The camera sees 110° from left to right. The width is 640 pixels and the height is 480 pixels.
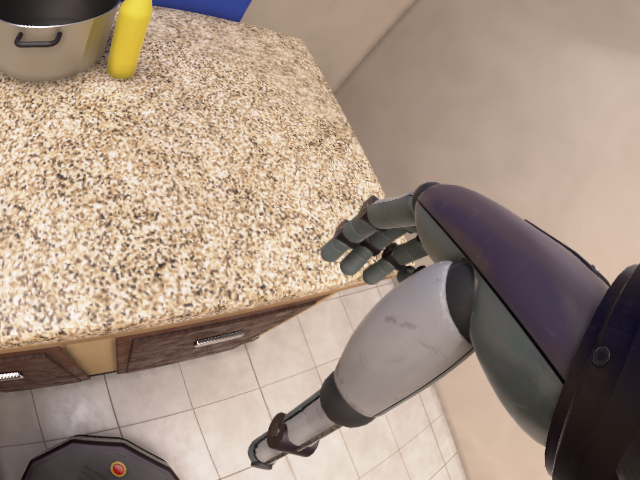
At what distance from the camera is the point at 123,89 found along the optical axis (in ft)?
1.61

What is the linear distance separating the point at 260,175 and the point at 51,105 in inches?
15.82

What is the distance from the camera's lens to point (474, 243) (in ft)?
0.27

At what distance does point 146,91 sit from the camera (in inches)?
20.41

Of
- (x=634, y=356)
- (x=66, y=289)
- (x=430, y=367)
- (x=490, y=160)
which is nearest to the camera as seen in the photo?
(x=634, y=356)

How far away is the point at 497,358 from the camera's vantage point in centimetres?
6.0

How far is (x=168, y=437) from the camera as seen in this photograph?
979mm

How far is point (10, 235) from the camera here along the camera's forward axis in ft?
0.96

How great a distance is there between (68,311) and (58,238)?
98 millimetres

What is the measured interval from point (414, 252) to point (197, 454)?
48.86 inches

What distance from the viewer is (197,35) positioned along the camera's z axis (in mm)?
679

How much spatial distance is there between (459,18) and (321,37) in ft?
2.72

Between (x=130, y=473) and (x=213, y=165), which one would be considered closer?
(x=213, y=165)

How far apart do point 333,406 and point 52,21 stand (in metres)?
0.86

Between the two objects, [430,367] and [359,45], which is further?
[359,45]

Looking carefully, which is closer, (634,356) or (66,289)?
(634,356)

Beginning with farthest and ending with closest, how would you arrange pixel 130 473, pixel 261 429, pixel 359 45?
pixel 359 45, pixel 261 429, pixel 130 473

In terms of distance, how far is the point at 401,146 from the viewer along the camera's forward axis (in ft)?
6.21

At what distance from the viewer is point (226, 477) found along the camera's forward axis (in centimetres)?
101.1

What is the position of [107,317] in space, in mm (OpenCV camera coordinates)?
(-256, 93, 337)

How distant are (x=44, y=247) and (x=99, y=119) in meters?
0.24

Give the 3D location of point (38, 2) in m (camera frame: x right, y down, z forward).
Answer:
(-0.589, -0.497, 0.385)

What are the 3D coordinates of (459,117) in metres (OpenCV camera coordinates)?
(0.739, -0.649, 1.576)
